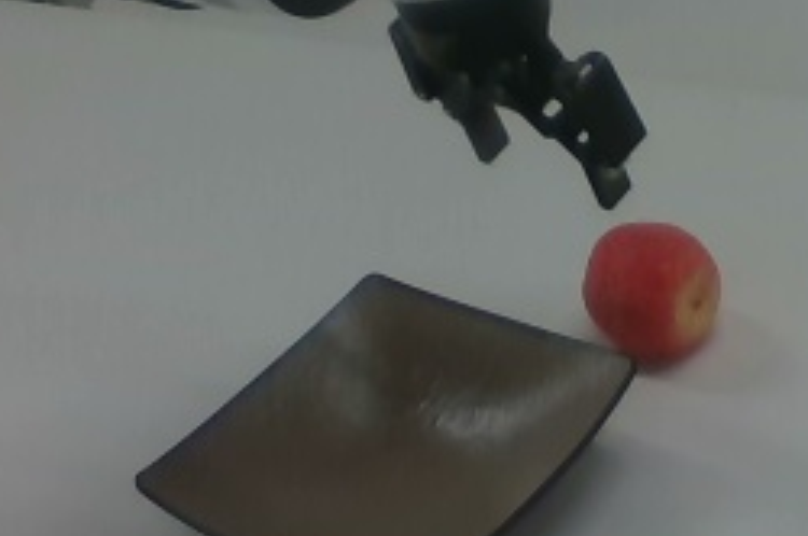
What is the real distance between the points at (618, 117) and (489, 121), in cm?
11.7
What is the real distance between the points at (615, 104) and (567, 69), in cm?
3.1
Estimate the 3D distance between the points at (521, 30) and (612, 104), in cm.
6.0
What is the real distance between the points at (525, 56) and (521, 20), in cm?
2.0
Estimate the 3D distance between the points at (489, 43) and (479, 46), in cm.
0.5
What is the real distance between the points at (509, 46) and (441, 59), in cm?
3.5
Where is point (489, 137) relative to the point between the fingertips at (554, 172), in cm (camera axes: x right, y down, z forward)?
-3.6, -2.0, 1.8
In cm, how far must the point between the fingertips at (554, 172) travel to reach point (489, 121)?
4.9
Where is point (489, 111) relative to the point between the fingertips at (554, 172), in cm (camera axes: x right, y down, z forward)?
-3.6, -3.4, 1.2
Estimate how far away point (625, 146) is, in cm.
100.6
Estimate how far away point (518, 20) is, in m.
0.975
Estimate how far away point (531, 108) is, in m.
1.011
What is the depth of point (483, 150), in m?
1.104
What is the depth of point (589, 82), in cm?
97.9
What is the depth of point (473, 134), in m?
1.094
